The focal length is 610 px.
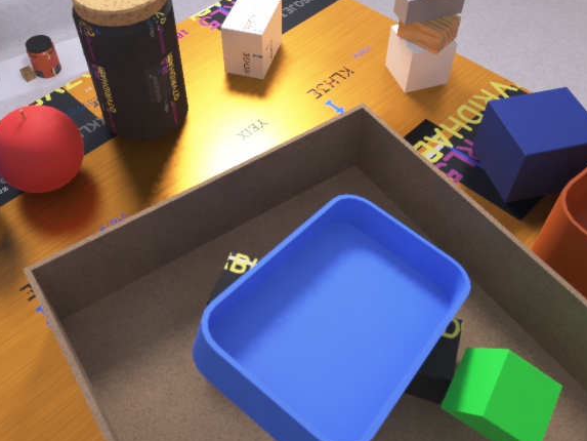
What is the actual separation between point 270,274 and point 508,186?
0.25 metres

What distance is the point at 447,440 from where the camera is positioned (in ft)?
1.40

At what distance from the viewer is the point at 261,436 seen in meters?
0.43

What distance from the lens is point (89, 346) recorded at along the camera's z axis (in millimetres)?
463

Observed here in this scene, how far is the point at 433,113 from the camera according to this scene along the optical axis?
0.63 m

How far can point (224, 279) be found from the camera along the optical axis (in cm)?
45.2

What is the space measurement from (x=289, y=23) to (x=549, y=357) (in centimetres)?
46.3

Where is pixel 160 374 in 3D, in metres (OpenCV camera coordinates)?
(-0.097, 0.112, 0.451)

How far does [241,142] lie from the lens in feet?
1.97

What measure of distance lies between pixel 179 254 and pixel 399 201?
0.642 feet

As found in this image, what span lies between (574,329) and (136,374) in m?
0.31

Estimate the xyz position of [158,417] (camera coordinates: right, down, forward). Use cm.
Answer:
(-9.5, 13.7, 43.2)

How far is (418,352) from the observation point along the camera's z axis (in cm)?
40.3

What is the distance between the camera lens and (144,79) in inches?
21.09

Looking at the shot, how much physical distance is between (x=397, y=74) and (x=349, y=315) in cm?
33.3

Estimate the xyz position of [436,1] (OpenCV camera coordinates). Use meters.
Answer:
(0.136, -0.208, 0.582)

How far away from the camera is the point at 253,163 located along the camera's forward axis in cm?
48.5
